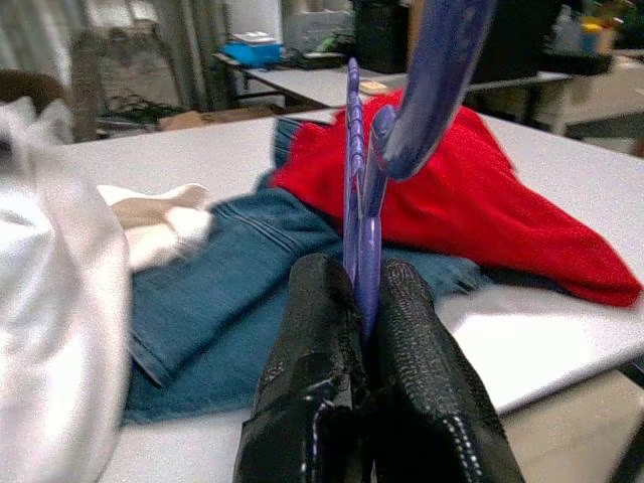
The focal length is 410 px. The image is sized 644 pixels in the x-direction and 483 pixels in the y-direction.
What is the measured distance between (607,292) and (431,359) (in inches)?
10.94

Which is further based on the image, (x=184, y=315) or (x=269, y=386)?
(x=184, y=315)

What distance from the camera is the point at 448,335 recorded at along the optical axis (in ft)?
0.222

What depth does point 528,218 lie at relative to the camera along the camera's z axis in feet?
0.944

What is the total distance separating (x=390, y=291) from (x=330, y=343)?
2.0 cm

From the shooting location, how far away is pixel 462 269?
26.0 cm

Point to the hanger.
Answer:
(360, 216)

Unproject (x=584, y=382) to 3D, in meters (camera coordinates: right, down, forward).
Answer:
(0.154, 0.085, 0.239)

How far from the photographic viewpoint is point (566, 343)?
0.814 ft

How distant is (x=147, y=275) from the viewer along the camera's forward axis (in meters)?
0.271

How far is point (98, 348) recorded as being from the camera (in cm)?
21.2

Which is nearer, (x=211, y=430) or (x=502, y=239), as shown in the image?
(x=211, y=430)

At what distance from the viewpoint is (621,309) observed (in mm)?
273

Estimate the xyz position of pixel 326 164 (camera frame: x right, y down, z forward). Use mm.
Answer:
(3, -60, 330)

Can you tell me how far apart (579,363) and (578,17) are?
1217 mm

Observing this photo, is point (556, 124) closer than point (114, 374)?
No

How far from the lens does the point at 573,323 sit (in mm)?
263

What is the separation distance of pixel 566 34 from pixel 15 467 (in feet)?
4.517
